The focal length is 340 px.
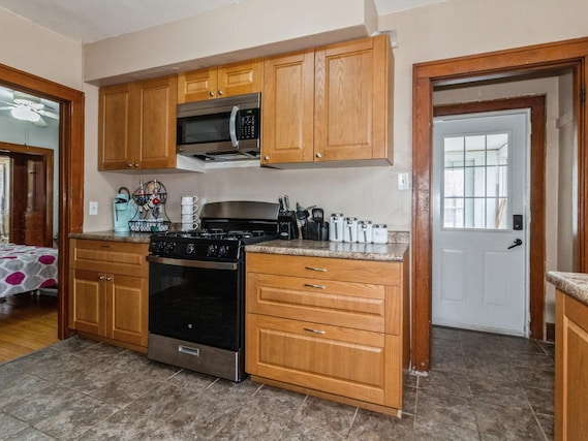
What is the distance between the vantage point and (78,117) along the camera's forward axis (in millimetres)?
2875

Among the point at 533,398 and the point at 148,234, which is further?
the point at 148,234

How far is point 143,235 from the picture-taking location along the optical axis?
2561 millimetres

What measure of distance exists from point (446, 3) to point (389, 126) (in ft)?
2.99

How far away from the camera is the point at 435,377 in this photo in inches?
86.2

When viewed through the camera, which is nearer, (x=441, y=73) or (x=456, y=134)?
(x=441, y=73)

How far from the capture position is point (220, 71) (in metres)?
2.47

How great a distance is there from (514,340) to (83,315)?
11.4 ft

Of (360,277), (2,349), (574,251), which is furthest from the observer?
(2,349)

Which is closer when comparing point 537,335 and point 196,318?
point 196,318

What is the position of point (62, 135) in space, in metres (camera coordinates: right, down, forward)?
(-1.91, -0.70, 2.84)

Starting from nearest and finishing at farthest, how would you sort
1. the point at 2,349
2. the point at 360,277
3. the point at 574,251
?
the point at 360,277 → the point at 574,251 → the point at 2,349

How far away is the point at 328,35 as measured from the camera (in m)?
2.05

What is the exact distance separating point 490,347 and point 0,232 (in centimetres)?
711

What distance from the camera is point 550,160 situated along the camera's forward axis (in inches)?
107

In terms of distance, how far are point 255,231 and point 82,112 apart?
71.3 inches

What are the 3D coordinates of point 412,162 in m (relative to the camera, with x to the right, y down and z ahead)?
(0.78, -0.38, 2.25)

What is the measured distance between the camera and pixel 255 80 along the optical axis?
235 centimetres

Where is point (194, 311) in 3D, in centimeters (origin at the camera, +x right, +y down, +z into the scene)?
(-63, 58, 219)

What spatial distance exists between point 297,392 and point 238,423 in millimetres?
405

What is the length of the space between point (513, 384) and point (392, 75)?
2.07m

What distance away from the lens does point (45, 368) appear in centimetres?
228

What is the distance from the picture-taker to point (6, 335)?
9.42 ft
